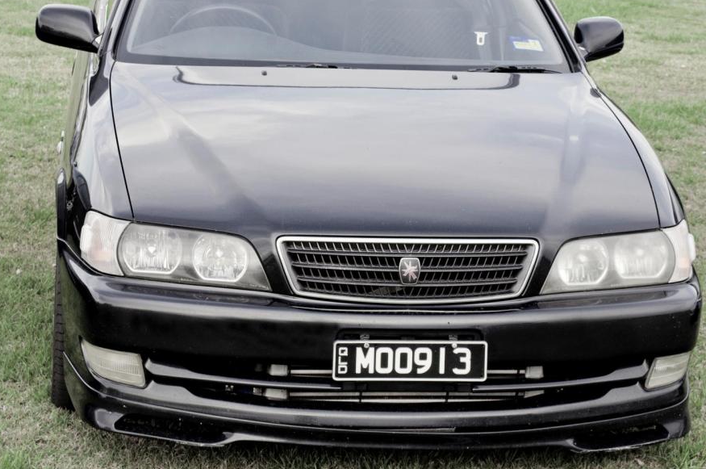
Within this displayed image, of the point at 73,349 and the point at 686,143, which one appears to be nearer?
the point at 73,349

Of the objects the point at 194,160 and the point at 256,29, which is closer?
the point at 194,160

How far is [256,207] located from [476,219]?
1.87ft

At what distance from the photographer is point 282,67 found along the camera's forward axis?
14.0ft

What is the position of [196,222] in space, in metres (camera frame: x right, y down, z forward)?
(-0.40, -0.03, 3.24)

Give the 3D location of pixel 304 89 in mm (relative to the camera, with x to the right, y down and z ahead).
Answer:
(-156, -469, 4059)

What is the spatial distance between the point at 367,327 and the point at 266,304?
259 mm

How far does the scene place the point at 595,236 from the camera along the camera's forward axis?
335 centimetres

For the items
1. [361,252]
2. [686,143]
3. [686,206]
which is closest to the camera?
[361,252]

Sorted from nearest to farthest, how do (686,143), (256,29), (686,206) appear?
(256,29)
(686,206)
(686,143)

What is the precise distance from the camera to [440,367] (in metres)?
3.20

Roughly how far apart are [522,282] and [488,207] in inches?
8.7

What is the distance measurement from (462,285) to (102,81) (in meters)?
1.56

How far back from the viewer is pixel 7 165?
21.1 feet

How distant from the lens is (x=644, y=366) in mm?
3425

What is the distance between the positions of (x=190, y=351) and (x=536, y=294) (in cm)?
89

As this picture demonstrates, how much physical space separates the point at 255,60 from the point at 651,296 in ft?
5.46

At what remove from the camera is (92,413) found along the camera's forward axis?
3.39 meters

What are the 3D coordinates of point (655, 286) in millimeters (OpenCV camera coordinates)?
(808, 140, 3392)

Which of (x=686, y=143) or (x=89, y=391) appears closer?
(x=89, y=391)

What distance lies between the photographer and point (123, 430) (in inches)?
132

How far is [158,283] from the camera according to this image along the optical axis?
3.24 m

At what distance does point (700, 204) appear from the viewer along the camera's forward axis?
6.38 m
